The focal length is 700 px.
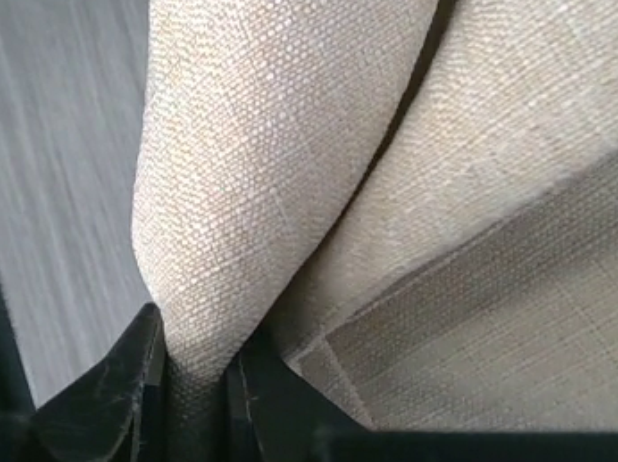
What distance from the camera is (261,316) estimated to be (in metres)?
0.12

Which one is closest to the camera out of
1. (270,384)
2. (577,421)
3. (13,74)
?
(270,384)

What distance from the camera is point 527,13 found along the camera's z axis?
0.342 ft

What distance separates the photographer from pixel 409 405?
0.13m

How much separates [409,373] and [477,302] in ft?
0.06

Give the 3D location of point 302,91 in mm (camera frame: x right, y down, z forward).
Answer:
(-1, -20, 102)

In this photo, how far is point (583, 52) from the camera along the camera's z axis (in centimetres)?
10.2

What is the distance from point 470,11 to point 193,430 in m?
0.08

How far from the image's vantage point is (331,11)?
0.330ft

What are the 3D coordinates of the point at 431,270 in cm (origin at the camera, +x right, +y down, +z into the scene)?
(2.1, 0.7, 12.4)

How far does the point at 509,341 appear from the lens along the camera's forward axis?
4.87 inches

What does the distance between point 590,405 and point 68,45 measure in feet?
0.46

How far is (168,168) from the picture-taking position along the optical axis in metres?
0.11

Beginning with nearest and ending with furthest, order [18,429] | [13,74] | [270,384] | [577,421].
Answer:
[18,429] → [270,384] → [577,421] → [13,74]

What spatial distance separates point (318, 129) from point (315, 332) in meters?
0.04

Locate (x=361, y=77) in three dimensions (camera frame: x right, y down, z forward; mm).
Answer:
(7, -22, 105)

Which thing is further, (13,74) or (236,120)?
(13,74)

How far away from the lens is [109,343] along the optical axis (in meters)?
0.18

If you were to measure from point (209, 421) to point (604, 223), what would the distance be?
0.227 ft

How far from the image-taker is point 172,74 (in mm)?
108

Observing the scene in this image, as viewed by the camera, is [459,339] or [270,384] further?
[459,339]

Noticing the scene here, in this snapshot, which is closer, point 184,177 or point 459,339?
point 184,177

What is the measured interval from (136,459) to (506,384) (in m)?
0.07
